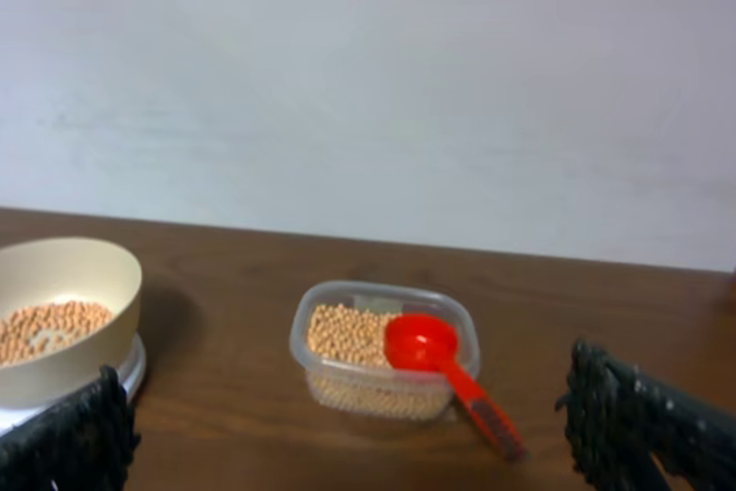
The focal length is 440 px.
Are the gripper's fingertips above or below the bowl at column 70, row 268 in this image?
In the image, the gripper's fingertips are below the bowl at column 70, row 268.

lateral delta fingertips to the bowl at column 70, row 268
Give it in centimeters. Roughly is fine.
Roughly 26 cm left for the bowl at column 70, row 268.

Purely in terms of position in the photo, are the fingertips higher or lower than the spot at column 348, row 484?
The fingertips are higher in the photo.

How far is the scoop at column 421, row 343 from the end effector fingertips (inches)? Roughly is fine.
Distance is 13 in.

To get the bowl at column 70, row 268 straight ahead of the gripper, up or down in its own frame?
In the gripper's own frame, pointing straight at the bowl at column 70, row 268 requires the gripper to move down.

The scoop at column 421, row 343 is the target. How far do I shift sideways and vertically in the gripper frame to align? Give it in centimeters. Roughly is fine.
It's 8 cm right and 18 cm down in the gripper's frame.

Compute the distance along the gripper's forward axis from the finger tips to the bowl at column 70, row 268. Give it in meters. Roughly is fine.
Estimated 0.30 m.

